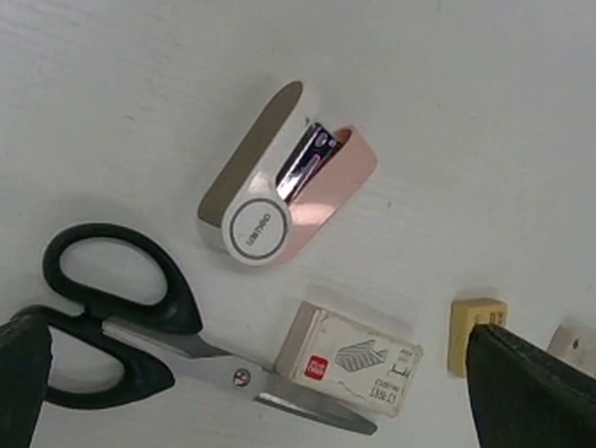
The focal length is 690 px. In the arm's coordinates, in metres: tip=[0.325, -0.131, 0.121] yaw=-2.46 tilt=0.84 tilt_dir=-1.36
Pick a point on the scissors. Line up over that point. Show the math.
Scissors: at (154, 340)
Spot straight below the gripper: (131, 260)
Gap right in the image ≈ 0.006 m
Gap up in the image ≈ -0.028 m
Image right, in the arm's axes = (cos(yaw), sin(yaw)) = (cos(-2.46), sin(-2.46)) = (-0.777, -0.630)
Image up, in the arm's axes = (-sin(yaw), cos(yaw)) = (0.630, -0.777)
Move = gap right · image right + gap up · image up = 0.006 · (-0.777, -0.630) + (-0.028) · (0.630, -0.777) = (-0.022, 0.018) m
Goal = tip + move = (0.325, -0.131) + (-0.022, 0.018) = (0.303, -0.113) m
Distance to move = √((-0.022)² + 0.018²) = 0.028 m
Lined up before moving (within 0.02 m)? 0.028 ≥ 0.02, so no
